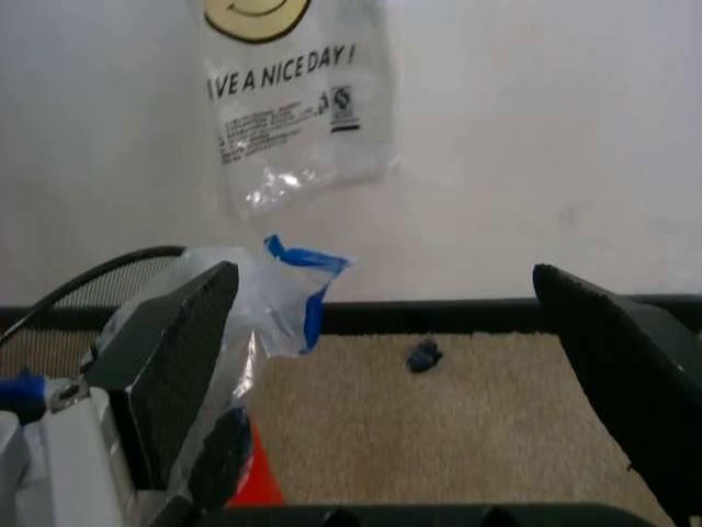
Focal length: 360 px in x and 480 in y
Is the separation between point (666,125) and the camera under 200mm? (yes/no)
Answer: no
Let me know the depth of point (385,149). A rough figure will do.
Answer: 460mm
Estimate how far from the lens point (646,127) is. A rough figure will do.
Answer: 399mm
From the camera, how far is point (388,413)? A rough figure will do.
Answer: 505mm
